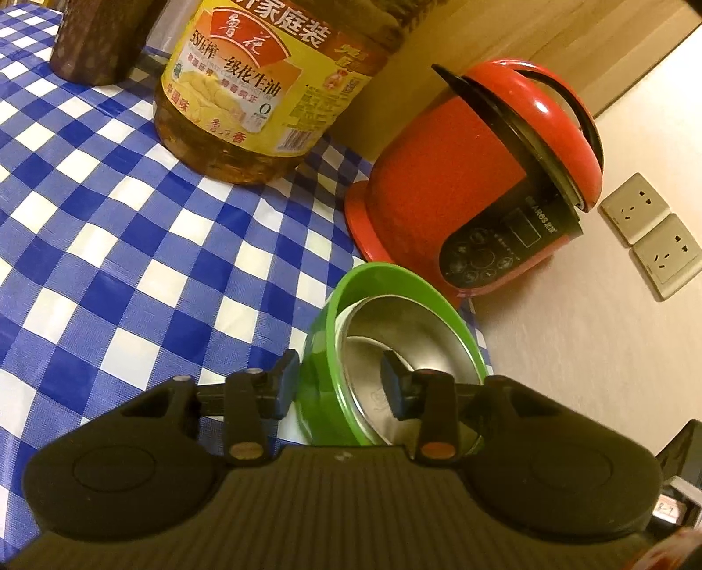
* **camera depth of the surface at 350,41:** 18.2 centimetres
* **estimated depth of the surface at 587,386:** 29.0 centimetres
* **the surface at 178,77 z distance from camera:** 19.6 centimetres
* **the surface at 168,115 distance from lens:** 22.0 centimetres
